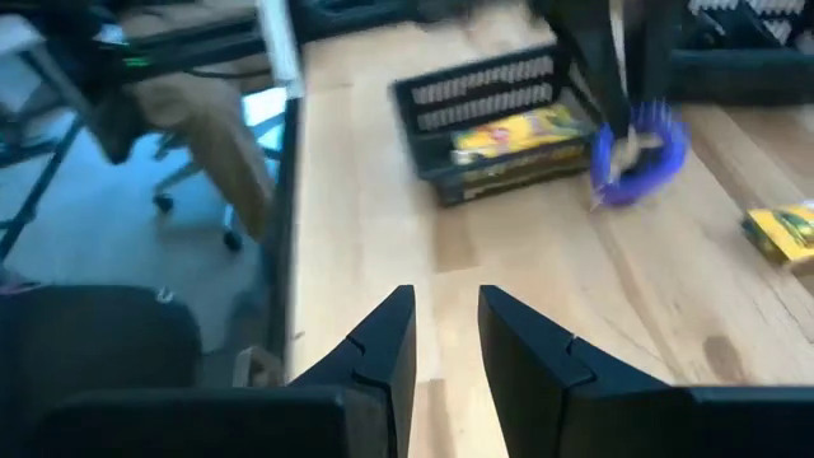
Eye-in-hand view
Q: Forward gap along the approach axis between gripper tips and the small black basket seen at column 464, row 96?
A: approximately 0.265m
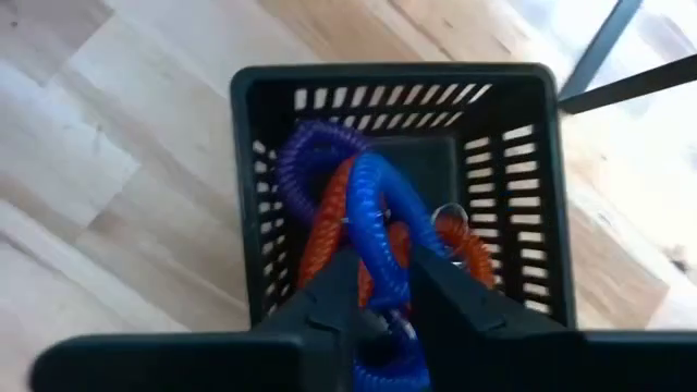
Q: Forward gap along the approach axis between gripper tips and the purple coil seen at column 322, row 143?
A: approximately 0.042m
